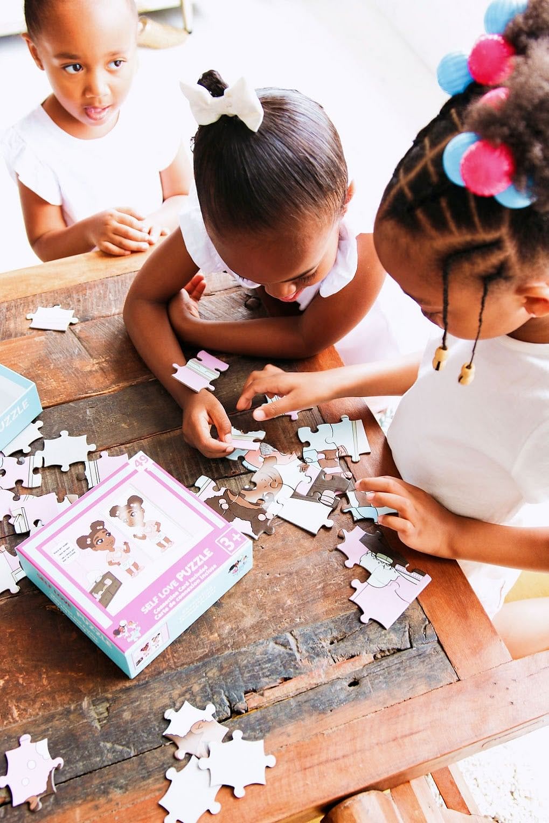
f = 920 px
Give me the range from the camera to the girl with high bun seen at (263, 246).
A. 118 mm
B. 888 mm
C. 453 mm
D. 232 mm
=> B
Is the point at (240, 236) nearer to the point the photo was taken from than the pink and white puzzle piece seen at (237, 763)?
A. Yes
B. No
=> B
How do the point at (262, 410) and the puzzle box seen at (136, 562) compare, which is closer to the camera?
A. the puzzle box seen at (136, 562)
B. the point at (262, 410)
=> A
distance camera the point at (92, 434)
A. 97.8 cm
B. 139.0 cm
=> A
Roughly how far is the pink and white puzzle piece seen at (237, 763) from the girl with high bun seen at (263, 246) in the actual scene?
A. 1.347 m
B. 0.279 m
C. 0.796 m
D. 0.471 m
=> D
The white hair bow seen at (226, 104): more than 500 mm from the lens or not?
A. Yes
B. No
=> A
